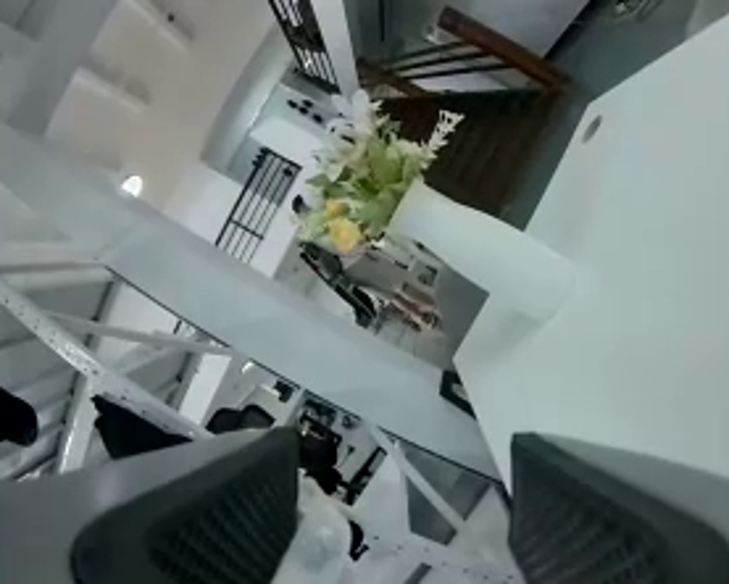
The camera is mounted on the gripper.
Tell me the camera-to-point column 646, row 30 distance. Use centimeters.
173
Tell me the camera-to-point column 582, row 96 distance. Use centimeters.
240
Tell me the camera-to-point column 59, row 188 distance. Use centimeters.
129
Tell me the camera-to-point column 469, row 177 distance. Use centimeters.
341
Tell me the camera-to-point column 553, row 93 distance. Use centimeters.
293
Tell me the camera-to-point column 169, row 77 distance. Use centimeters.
495
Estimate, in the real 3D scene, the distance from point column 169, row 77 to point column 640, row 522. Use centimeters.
644
